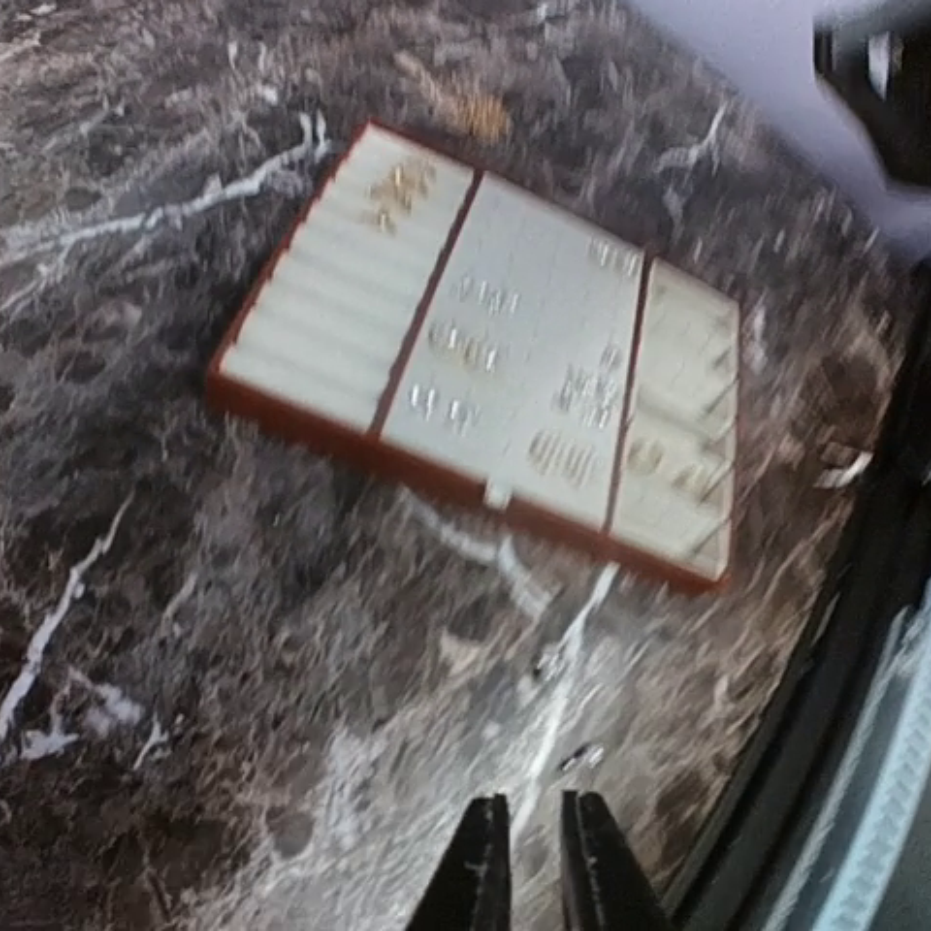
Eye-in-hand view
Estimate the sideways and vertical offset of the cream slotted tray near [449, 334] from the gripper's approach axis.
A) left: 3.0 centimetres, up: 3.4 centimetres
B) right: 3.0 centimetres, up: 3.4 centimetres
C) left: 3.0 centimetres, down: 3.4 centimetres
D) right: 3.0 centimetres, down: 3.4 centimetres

A

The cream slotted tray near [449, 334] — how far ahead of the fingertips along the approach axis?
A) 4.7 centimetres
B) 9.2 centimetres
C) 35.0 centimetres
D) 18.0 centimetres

D

